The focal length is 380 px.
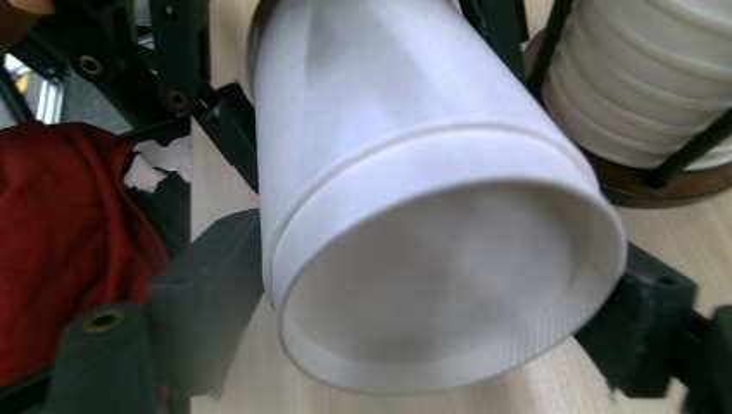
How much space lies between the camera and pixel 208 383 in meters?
0.07

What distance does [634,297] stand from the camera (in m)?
0.07

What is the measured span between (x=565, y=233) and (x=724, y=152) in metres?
0.12

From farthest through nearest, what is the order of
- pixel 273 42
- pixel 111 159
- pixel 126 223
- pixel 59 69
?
pixel 59 69 → pixel 111 159 → pixel 126 223 → pixel 273 42

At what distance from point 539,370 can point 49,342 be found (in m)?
0.26

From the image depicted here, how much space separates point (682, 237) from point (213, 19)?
0.918ft

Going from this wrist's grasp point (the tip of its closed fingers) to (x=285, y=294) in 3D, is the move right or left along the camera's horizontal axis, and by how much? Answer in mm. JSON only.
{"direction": "left", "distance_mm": 21}

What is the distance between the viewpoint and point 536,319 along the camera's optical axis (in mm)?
77

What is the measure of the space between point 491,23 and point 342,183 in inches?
2.96

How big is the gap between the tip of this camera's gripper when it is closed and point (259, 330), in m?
0.09

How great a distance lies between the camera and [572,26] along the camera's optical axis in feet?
0.45

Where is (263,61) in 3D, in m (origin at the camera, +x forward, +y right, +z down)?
(0.090, -0.025, -0.035)

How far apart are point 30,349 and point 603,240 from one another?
282 mm

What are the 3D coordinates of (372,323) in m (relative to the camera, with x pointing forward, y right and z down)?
(0.076, 0.001, 0.024)

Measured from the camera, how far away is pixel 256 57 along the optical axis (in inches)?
4.02

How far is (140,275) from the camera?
0.854 ft

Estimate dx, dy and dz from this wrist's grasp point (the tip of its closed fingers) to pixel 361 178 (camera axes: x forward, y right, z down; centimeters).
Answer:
(-5.9, -0.9, -1.0)

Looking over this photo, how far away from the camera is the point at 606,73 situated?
0.417ft

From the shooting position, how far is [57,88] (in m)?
1.02

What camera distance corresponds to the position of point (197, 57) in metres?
0.10

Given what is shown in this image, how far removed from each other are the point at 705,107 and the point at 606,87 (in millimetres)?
28

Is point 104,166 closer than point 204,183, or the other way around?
point 204,183

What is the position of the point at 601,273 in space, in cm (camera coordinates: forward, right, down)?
(6.8, 4.3, 1.2)

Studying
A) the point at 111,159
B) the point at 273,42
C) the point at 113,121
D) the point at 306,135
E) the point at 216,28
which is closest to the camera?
the point at 306,135

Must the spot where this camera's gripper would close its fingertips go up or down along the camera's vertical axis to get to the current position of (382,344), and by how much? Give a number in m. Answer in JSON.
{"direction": "down", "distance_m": 0.022}

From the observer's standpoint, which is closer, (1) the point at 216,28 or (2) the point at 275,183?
(2) the point at 275,183

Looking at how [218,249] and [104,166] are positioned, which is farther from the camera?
[104,166]
